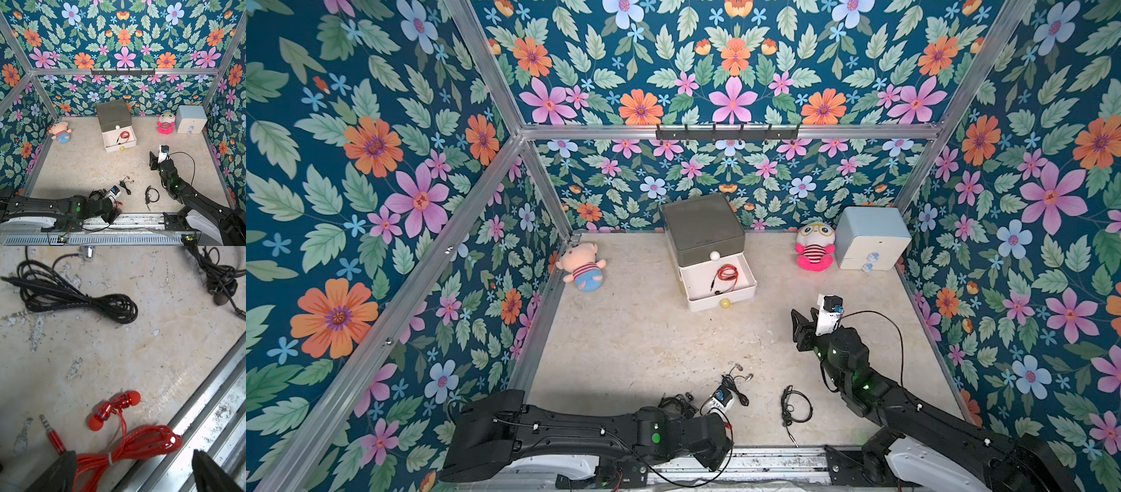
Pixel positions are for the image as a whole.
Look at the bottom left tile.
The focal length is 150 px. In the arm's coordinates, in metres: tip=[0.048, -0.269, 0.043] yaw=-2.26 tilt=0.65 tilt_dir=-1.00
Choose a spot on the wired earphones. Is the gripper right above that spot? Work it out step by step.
Wired earphones: at (147, 442)
Going straight down, the gripper lands at: (129, 444)
Offset right in the image ≈ 0.015 m
Offset up in the image ≈ 0.001 m
Image right, in the arm's axes = (cos(yaw), sin(yaw)) = (cos(-2.26), sin(-2.26)) = (-0.636, -0.772)
Image up, in the arm's axes = (-sin(yaw), cos(yaw)) = (0.772, -0.636)
Move = offset right * image right + offset up * image up = 0.015 * (-0.636, -0.772) + 0.001 * (0.772, -0.636) = (-0.009, -0.012) m
Goal = tip + move = (0.048, -0.269) + (-0.009, -0.012) = (0.039, -0.281) m
Length of the move = sqrt((-0.009)^2 + (-0.012)^2) = 0.015 m
Lined up (within 0.02 m)? 0.015 < 0.02, so yes
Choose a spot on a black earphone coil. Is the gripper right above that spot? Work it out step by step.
Black earphone coil: at (73, 298)
Going straight down, the gripper lands at: (129, 444)
Offset right in the image ≈ -0.046 m
Offset up in the image ≈ 0.108 m
Image right, in the arm's axes = (cos(yaw), sin(yaw)) = (cos(-2.26), sin(-2.26)) = (-0.636, -0.772)
Image up, in the arm's axes = (-sin(yaw), cos(yaw)) = (0.772, -0.636)
Move = offset right * image right + offset up * image up = -0.046 * (-0.636, -0.772) + 0.108 * (0.772, -0.636) = (0.113, -0.033) m
Goal = tip + move = (0.048, -0.269) + (0.113, -0.033) = (0.161, -0.302) m
Length of the move = sqrt(0.113^2 + (-0.033)^2) = 0.118 m
Lined up (within 0.02 m)? 0.118 >= 0.02, so no
